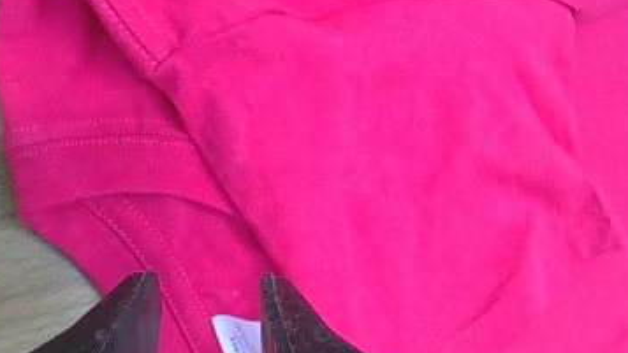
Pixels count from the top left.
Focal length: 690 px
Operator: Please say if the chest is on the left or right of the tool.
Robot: Right
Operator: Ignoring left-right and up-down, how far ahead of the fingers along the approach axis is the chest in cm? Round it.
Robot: 13 cm
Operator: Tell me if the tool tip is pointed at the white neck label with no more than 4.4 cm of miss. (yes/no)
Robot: No
